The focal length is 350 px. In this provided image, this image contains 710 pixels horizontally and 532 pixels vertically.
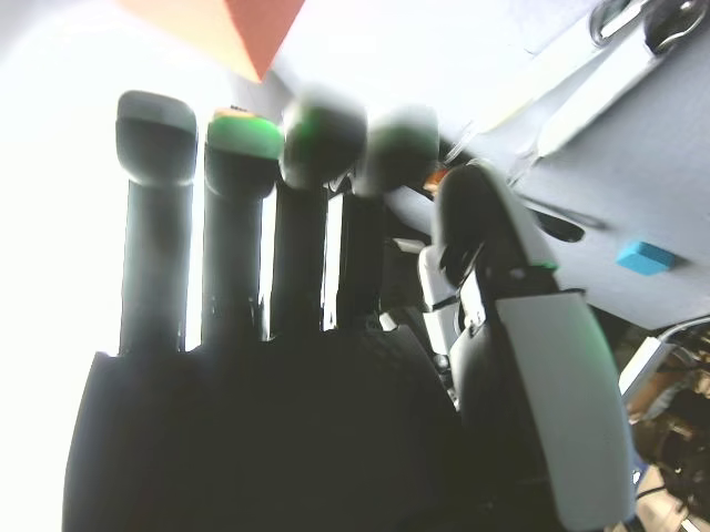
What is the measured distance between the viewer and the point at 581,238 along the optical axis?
0.418 metres

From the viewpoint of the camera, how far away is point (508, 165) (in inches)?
14.36

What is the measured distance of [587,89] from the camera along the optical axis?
22.5 centimetres

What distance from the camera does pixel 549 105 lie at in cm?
25.7
